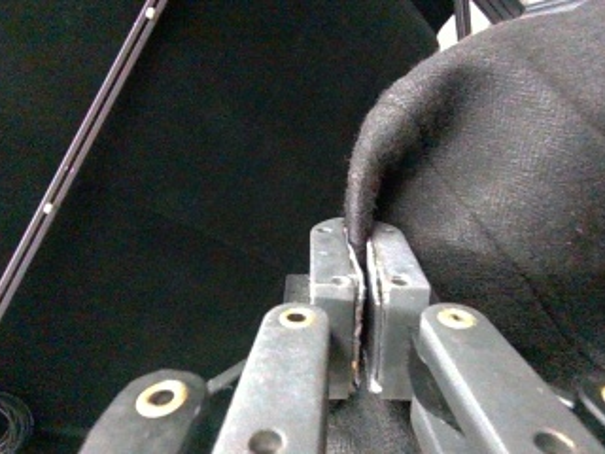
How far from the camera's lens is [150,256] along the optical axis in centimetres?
118.5

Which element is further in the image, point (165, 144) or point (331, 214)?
point (331, 214)

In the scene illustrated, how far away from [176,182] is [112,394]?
0.69 m

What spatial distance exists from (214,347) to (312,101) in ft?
2.79

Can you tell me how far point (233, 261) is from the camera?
1295 mm

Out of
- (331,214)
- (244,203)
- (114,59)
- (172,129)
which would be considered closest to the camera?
(114,59)

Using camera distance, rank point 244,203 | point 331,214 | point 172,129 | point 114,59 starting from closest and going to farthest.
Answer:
point 114,59, point 172,129, point 244,203, point 331,214

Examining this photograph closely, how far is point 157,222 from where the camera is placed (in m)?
1.17

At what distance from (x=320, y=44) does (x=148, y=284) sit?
869 millimetres

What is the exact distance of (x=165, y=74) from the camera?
106.0 centimetres

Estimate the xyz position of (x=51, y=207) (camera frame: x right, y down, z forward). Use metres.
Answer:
(-0.611, -0.048, 1.016)

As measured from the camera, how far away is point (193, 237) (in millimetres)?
1222

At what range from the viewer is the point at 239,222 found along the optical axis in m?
1.26

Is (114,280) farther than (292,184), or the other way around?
(292,184)

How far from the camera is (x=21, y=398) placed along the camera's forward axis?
1.17 metres

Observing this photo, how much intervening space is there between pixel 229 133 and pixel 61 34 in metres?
0.45

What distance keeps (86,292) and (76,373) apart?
0.26 metres

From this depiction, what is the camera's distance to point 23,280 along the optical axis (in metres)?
1.07

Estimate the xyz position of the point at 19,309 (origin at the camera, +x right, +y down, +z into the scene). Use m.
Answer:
(-0.737, 0.215, 1.087)

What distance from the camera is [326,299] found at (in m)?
0.08

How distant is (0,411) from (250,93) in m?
1.12

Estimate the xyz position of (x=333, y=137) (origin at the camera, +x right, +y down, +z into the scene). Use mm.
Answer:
(101, -289, 1319)
